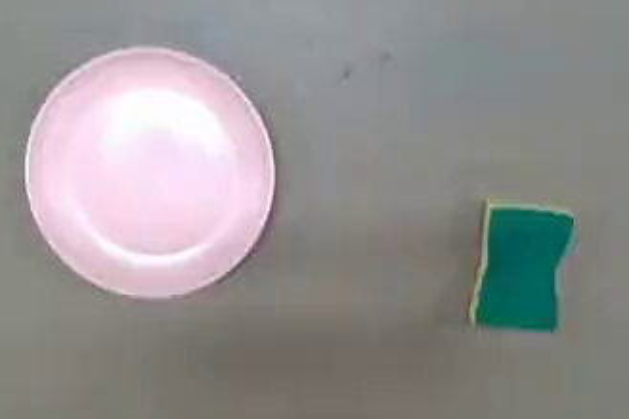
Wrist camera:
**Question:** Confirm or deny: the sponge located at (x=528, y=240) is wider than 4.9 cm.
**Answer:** yep

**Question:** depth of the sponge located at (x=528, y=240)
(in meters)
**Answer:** 0.605 m

